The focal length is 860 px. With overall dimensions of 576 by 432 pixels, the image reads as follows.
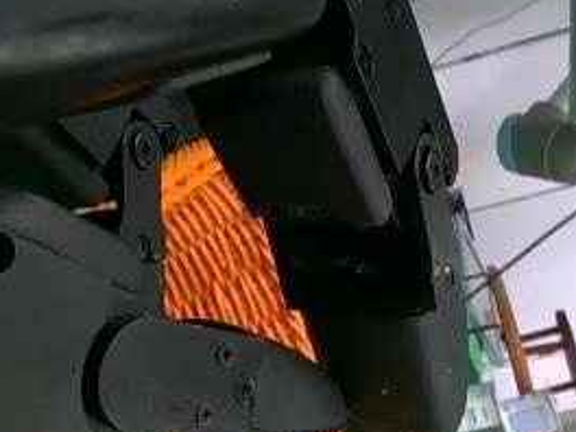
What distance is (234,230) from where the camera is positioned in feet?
1.364

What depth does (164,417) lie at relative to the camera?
134mm

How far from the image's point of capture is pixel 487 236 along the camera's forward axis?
7.299 feet

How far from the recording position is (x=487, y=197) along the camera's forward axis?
7.167ft

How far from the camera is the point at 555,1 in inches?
79.62

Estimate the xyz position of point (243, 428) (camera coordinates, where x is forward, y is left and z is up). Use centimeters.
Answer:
(14.6, 0.8, -3.6)

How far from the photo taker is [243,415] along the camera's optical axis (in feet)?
0.476

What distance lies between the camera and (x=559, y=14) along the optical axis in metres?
2.027

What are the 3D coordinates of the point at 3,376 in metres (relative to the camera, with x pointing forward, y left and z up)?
(0.112, 0.037, -0.021)

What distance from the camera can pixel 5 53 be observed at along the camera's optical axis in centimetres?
7.4

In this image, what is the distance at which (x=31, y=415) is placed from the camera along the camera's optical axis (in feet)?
0.381

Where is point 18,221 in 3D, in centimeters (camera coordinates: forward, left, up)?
(11.3, 3.5, -0.1)
